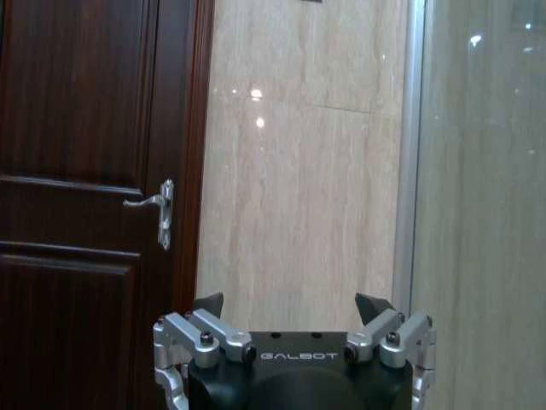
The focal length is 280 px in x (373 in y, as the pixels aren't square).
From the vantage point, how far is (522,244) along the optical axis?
78.9cm

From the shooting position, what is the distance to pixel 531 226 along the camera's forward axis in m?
0.80

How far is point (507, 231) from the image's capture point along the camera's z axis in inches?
30.85

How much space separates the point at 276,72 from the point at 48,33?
701 millimetres

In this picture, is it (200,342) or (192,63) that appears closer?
(200,342)

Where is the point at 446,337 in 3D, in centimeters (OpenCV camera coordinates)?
(48.1, 27.4, 77.3)

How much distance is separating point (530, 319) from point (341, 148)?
0.67 m

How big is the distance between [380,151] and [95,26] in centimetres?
89.2

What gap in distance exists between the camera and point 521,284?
788 millimetres

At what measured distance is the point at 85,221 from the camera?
813 millimetres

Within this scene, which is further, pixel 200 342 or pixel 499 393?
pixel 499 393

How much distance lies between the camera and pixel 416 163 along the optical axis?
73.5cm

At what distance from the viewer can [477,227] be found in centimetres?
78.1

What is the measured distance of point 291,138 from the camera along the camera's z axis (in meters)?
0.75

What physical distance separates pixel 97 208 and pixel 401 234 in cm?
88.1

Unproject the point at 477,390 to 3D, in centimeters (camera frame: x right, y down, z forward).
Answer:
(56.8, 38.7, 77.3)

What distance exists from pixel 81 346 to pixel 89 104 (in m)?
0.54

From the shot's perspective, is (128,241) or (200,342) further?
(128,241)

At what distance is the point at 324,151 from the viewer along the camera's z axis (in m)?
0.76

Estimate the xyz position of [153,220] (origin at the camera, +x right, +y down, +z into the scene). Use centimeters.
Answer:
(-36.8, 2.7, 82.1)

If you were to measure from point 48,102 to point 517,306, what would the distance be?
4.746ft
